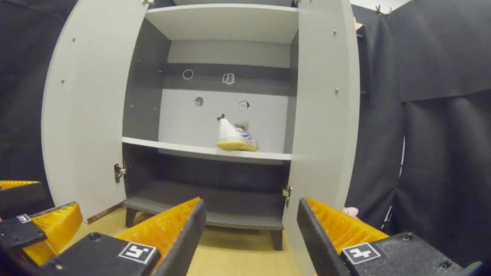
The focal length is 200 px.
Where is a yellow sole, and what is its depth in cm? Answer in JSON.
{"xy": [226, 144], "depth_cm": 44.8}
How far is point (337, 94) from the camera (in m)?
0.24
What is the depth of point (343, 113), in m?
0.22
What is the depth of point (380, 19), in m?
0.96
